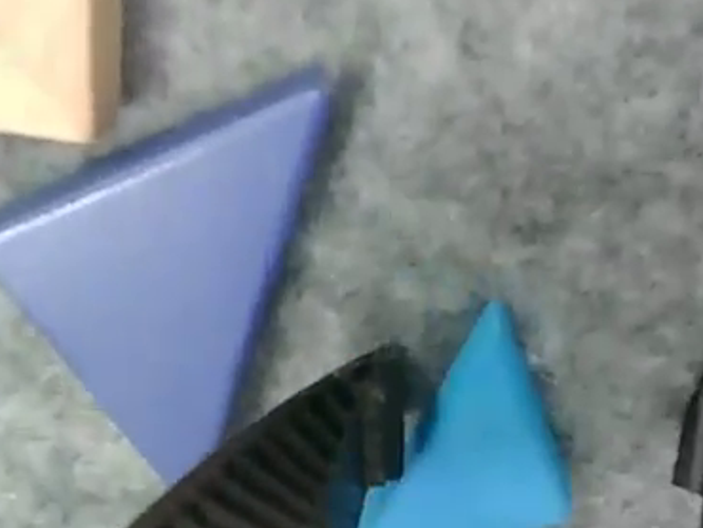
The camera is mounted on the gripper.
Between the spot at pixel (550, 48) and the small light-blue triangle at (477, 452), how much farther out is the latter?
=> 30 mm.
In this photo, does the spot at pixel (21, 289) lie less than 60 mm from the point the shot was taken from?
=> No.
What's the range from the camera to the spot at pixel (597, 525)?
=> 127 mm.
How far is it from the spot at pixel (646, 473) over to the small light-blue triangle at (477, 452)?
=> 24 mm.
What's the z-distance of the spot at pixel (6, 4) from the camera?
=> 91 mm.
